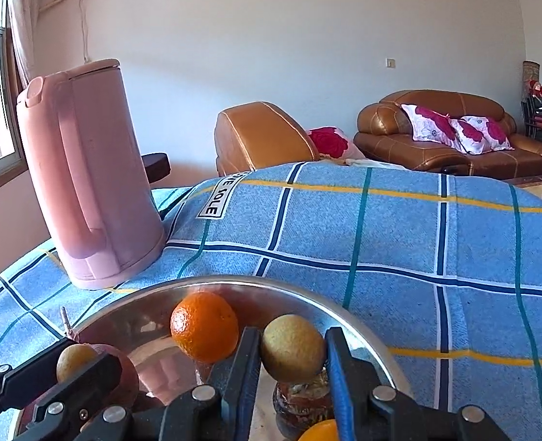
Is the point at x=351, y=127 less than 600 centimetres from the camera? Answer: yes
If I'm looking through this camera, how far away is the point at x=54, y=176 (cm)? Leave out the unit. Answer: 17.5
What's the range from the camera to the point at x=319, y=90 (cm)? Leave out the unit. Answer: 228.8
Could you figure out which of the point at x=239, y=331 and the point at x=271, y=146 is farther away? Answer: point at x=271, y=146
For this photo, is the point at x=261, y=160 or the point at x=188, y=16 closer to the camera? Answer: point at x=261, y=160
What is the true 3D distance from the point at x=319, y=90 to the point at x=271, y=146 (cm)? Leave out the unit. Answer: 145.0
